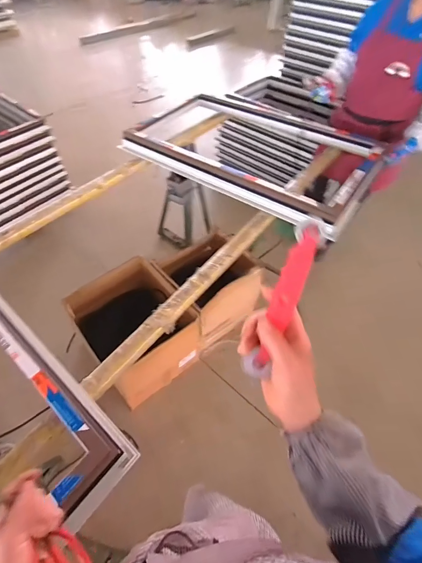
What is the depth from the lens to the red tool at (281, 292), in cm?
35.2
